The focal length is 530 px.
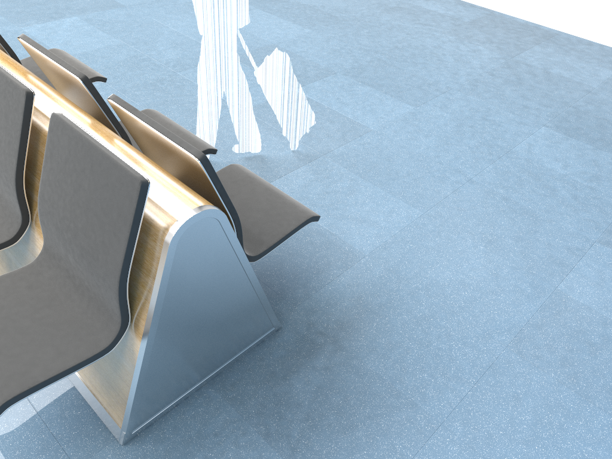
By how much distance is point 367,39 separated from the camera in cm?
472

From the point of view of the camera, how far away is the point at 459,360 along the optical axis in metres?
2.11

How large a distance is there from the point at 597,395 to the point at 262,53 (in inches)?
135

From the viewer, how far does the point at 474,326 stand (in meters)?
2.25

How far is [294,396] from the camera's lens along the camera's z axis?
1933mm

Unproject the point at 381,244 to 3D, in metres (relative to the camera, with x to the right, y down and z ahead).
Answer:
(0.37, 0.07, 2.61)

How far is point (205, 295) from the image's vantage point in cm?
168

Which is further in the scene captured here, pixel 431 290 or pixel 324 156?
pixel 324 156

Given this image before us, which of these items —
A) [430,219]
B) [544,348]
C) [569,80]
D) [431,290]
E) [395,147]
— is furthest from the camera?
[569,80]

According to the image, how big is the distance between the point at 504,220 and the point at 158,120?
6.10 ft

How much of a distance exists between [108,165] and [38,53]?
836 millimetres

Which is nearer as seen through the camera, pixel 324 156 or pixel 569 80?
pixel 324 156

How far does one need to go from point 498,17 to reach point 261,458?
5.21 m

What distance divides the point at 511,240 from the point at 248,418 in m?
1.63

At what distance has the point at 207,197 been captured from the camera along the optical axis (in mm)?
1732

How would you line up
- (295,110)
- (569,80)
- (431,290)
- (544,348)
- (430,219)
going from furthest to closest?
(569,80)
(295,110)
(430,219)
(431,290)
(544,348)

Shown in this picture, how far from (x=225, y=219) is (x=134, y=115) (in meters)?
0.45

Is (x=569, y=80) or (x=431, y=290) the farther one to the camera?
(x=569, y=80)

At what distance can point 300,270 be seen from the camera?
95.8 inches

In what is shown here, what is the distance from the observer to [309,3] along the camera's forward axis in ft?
17.6

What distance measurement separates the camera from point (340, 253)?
2543 millimetres

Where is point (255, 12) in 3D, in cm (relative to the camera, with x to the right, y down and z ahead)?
(-48, -208, 507)

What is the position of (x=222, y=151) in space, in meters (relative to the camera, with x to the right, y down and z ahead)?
(-0.50, -0.46, 3.16)
